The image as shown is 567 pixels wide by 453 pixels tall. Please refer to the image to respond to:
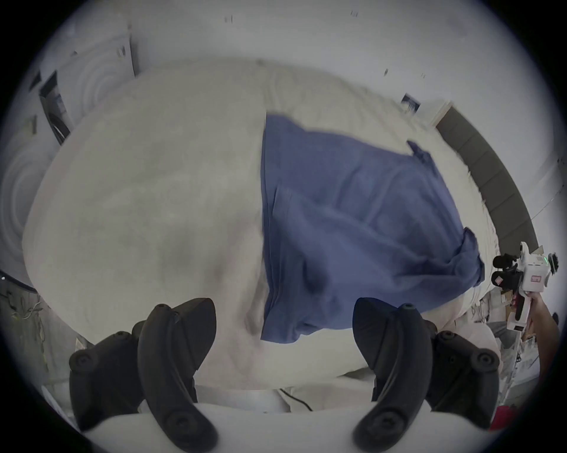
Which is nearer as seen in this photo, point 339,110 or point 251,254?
point 251,254

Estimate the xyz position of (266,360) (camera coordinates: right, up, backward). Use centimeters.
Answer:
(-1.8, -13.8, -13.7)

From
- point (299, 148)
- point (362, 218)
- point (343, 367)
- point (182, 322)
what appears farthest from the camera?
point (299, 148)

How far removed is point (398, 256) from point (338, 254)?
113 mm

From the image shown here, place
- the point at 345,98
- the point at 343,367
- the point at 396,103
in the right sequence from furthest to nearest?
the point at 396,103
the point at 345,98
the point at 343,367

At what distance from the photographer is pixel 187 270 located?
0.154 m

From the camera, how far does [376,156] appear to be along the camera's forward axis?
296 millimetres

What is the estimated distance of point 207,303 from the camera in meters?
0.089

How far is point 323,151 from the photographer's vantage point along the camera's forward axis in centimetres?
26.0

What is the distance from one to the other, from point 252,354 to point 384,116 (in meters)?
0.783

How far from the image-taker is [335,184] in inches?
9.27

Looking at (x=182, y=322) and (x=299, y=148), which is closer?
(x=182, y=322)

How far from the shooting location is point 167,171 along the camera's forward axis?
0.632 feet

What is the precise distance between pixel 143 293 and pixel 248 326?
12.1 centimetres

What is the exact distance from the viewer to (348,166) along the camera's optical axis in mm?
259

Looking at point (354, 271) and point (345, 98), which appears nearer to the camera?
point (354, 271)

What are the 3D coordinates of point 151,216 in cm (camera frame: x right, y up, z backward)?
(-16.2, 1.4, -16.5)

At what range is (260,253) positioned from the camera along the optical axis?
0.587 feet

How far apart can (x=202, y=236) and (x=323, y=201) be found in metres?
0.156

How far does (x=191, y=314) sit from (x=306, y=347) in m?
0.136

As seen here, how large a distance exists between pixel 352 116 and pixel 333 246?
40.2 centimetres

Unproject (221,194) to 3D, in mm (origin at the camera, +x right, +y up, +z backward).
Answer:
(-77, 40, -196)

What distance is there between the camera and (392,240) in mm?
220
